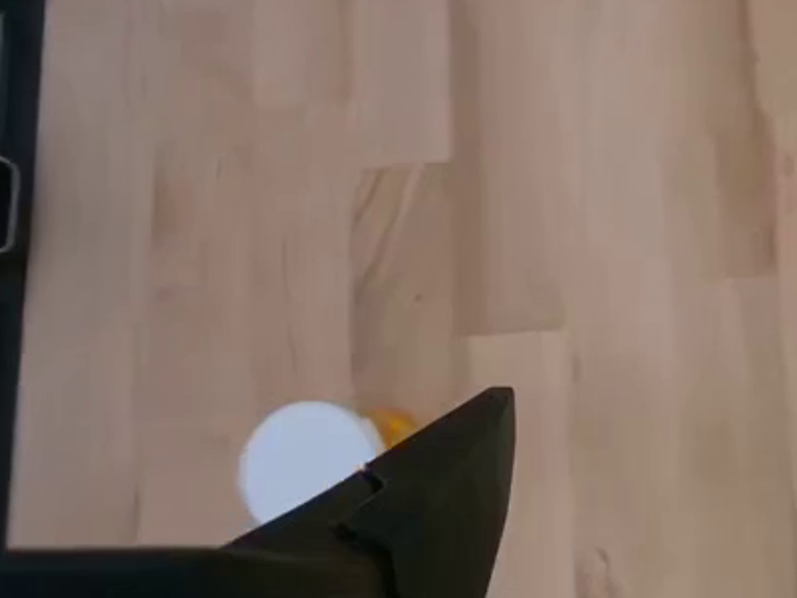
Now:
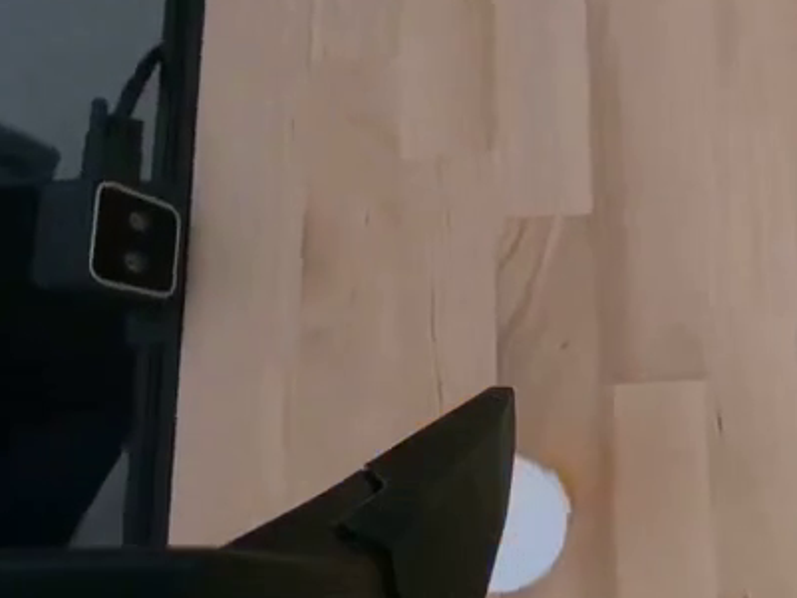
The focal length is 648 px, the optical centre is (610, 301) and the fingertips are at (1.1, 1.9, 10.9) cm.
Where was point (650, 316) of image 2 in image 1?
[508, 266]
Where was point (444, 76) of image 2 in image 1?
[300, 24]
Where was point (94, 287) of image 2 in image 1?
out of view
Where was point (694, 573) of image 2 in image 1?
[550, 527]
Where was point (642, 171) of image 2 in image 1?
[503, 118]
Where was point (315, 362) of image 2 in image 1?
[164, 322]
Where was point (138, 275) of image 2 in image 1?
out of view
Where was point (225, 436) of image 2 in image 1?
[72, 403]
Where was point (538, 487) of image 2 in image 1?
[344, 432]
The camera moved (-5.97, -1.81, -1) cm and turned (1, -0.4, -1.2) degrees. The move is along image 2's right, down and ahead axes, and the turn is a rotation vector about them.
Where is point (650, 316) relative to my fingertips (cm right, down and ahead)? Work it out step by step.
Same point in image 1: (508, 266)
Lens distortion: small
Without the rotation = (508, 266) rotated by (-1, 0.4, 1.2) degrees = (513, 275)
Disparity in x = 513 - 650 = -137 px
Pixels from centre = 513 - 610 = -97 px
Depth = (focal length × move right - pixels from centre × move ahead) / disparity = (648 × (-5.97) - (-97) × (-1)) / (-137) = (-3868.56 - 97) / (-137) = -3965.56 / (-137) = 28.9 cm
Right of the camera = (x - centre x) × depth / focal length = (650 - 610) × 28.9 / 648 = 1.8 cm
Down from the camera = (y - centre y) × depth / focal length = (316 - 301) × 28.9 / 648 = 0.7 cm
Offset = (right, down, depth) - fingertips = (1.8, 0.7, 28.9) - (1.1, 1.9, 10.9) = (0.7, -1.2, 18.0) cm
Between the fingers? no
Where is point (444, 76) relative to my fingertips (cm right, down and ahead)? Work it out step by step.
Same point in image 1: (300, 24)
Lens distortion: small
Without the rotation = (300, 24) rotated by (-1, 0.4, 1.2) degrees = (313, 32)
Disparity in x = 313 - 444 = -131 px
Pixels from centre = 313 - 610 = -297 px
Depth = (focal length × move right - pixels from centre × move ahead) / disparity = (648 × (-5.97) - (-297) × (-1)) / (-131) = (-3868.56 - 297) / (-131) = -4165.56 / (-131) = 31.8 cm
Right of the camera = (x - centre x) × depth / focal length = (444 - 610) × 31.8 / 648 = -8.1 cm
Down from the camera = (y - centre y) × depth / focal length = (76 - 301) × 31.8 / 648 = -11.0 cm
Offset = (right, down, depth) - fingertips = (-8.1, -11.0, 31.8) - (1.1, 1.9, 10.9) = (-9.2, -12.9, 20.9) cm
Between the fingers? no
